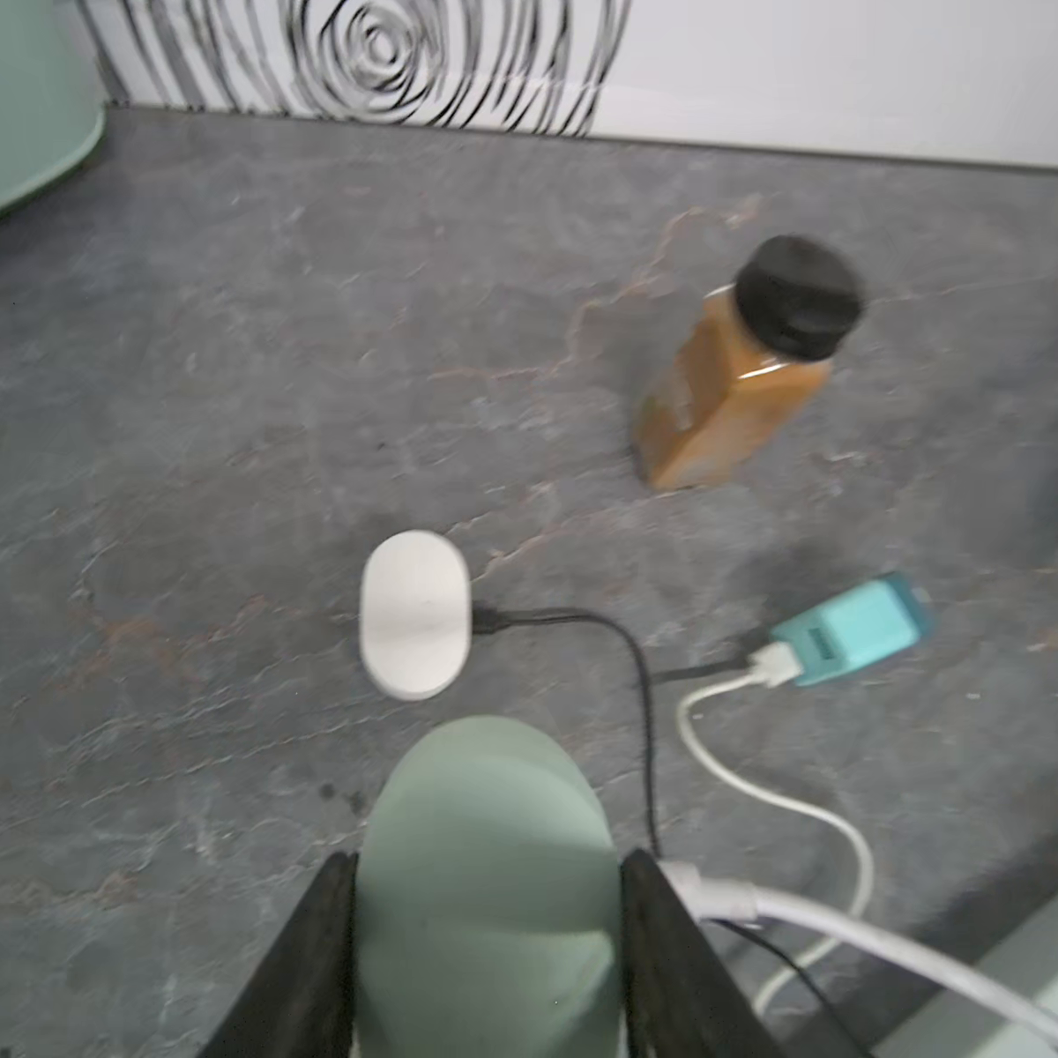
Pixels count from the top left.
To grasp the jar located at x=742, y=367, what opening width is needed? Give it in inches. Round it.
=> 2 in
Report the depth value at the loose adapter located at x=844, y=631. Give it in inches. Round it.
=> 9 in
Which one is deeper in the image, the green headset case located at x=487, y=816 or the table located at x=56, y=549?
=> the table
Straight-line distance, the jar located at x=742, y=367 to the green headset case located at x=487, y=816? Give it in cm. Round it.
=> 19 cm
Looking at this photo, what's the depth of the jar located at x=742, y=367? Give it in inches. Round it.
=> 8 in
